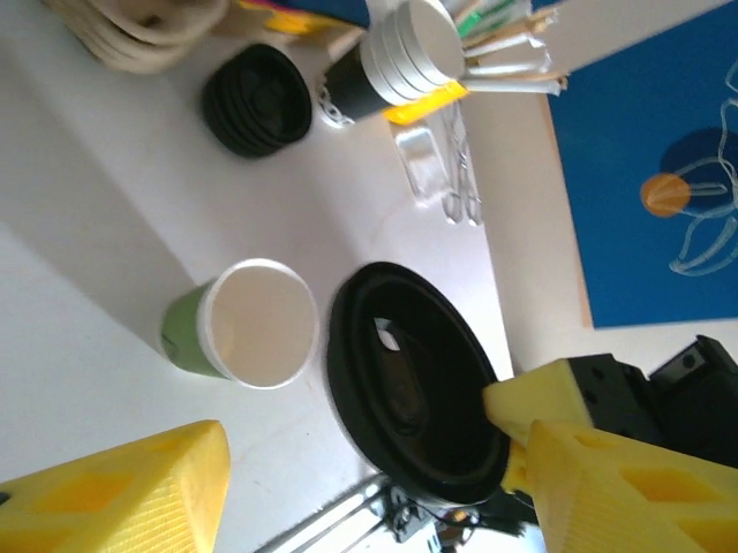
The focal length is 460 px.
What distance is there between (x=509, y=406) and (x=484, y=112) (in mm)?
751

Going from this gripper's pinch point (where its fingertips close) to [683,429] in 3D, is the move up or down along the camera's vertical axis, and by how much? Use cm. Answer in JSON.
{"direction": "down", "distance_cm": 2.8}

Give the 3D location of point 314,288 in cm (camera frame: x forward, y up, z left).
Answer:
(48.2, -1.3, 5.9)

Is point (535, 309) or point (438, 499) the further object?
point (535, 309)

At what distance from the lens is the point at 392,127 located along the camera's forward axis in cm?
63.0

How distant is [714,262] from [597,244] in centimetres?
15.3

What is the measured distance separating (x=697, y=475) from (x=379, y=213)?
1.724ft

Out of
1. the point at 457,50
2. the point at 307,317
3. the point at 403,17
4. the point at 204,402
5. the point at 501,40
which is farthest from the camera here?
the point at 501,40

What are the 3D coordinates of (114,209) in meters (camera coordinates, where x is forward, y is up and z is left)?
(0.348, 0.052, 0.197)

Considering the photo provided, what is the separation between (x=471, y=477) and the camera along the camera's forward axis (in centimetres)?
15.1

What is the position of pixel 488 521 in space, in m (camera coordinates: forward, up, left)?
(0.482, -0.263, -0.127)

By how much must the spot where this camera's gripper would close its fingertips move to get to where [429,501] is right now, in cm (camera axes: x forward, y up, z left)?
(4.4, -3.4, -1.7)

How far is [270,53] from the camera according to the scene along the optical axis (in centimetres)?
39.9

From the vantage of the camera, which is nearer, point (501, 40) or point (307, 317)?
point (307, 317)

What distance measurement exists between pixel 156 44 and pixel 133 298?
187 millimetres

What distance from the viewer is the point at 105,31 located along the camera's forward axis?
0.30 metres

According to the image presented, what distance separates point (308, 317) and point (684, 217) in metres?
0.59

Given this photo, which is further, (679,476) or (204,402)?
(204,402)

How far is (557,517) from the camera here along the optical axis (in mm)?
80

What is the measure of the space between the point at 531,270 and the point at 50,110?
707 millimetres

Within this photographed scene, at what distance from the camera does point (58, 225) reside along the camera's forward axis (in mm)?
319

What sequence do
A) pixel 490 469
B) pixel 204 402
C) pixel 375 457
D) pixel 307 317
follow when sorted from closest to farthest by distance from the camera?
pixel 375 457, pixel 490 469, pixel 307 317, pixel 204 402

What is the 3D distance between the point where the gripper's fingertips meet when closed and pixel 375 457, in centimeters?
4.4

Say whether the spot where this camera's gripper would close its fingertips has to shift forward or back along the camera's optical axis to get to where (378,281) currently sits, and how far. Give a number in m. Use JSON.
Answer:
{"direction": "forward", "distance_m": 0.069}

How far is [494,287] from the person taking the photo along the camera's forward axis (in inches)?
30.39

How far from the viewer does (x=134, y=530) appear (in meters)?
0.06

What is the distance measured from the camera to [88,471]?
7.1 centimetres
